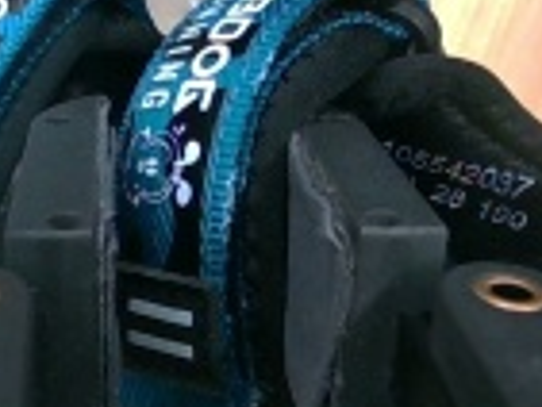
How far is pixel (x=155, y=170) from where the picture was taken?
0.099 m
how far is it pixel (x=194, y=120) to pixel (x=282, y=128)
0.012 m
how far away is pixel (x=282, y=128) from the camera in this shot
0.104 m
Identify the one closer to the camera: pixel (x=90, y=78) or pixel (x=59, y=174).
Pixel (x=59, y=174)
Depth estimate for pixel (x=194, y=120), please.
0.098 m
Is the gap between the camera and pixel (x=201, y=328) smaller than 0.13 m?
Yes
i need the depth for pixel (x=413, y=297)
0.086 m
